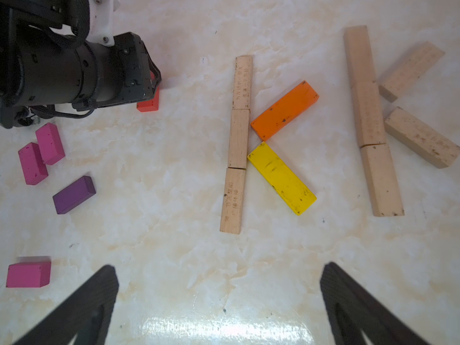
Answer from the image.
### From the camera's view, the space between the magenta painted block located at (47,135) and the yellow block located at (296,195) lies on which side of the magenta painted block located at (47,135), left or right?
right

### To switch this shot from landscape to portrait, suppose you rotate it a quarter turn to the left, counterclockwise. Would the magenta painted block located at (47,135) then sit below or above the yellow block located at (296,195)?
below

